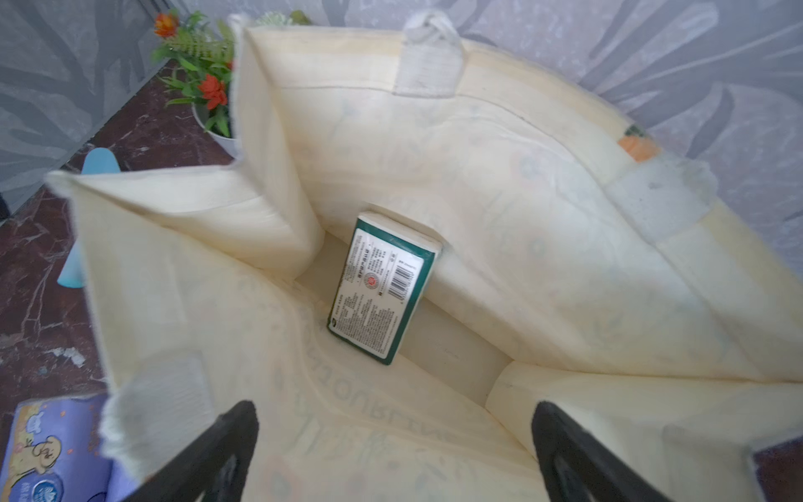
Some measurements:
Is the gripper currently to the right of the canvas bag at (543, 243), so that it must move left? No.
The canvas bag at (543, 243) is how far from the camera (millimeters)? The depth is 209 mm.
